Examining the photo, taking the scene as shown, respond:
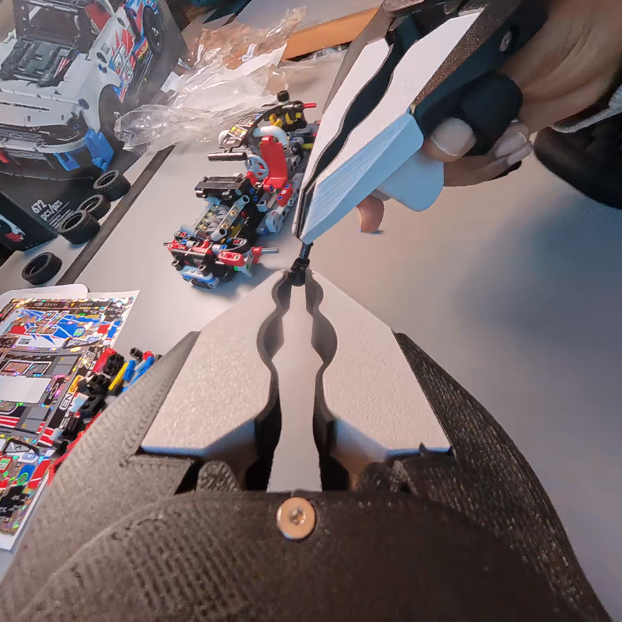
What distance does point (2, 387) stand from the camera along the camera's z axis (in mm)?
269

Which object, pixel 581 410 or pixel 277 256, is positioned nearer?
pixel 581 410

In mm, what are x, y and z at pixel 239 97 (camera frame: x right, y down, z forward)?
(-89, -263, 372)

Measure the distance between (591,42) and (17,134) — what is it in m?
0.524

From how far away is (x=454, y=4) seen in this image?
0.398 ft

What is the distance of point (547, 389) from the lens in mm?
168

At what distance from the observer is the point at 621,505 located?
0.138 meters

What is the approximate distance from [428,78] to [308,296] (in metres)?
0.092

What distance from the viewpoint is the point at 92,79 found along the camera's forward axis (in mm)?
403

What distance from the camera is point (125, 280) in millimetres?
319

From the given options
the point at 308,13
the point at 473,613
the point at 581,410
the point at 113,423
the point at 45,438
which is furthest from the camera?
the point at 308,13

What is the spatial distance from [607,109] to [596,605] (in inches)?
8.55

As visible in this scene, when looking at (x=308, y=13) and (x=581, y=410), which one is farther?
(x=308, y=13)

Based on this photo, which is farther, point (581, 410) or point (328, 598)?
point (581, 410)

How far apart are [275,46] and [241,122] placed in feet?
0.819

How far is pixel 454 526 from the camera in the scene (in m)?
0.051

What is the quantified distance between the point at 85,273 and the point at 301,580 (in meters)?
0.404

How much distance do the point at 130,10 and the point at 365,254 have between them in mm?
513

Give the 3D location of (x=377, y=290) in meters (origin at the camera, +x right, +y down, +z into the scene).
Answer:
(0.047, -0.016, 0.229)

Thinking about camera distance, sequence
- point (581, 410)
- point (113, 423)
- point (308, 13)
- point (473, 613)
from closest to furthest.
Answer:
point (473, 613)
point (113, 423)
point (581, 410)
point (308, 13)

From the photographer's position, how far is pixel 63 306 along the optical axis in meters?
0.313

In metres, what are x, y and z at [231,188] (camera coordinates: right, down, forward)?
(-0.069, -0.106, 0.261)

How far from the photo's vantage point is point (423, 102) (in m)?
0.114
